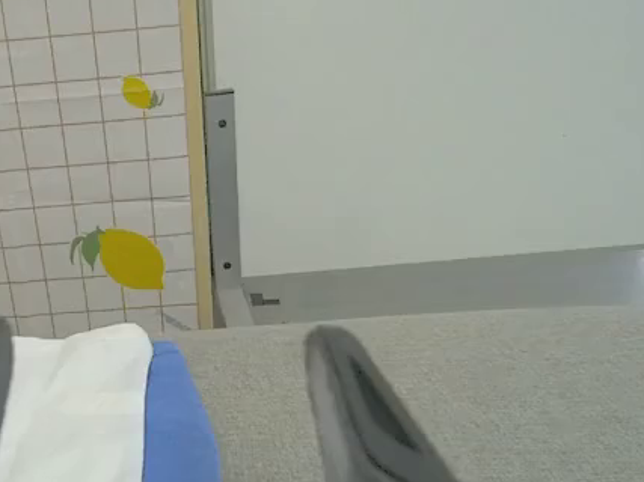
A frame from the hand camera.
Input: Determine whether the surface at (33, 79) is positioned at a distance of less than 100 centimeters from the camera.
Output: yes
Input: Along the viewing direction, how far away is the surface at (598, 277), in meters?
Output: 1.257 meters.
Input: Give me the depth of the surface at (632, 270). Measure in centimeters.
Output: That's 128.4 centimeters.
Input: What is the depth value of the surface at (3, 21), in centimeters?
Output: Depth: 76.9 centimeters.
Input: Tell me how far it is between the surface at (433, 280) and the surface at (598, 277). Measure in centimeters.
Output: ~24.6 centimeters
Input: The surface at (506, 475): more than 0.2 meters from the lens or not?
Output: yes
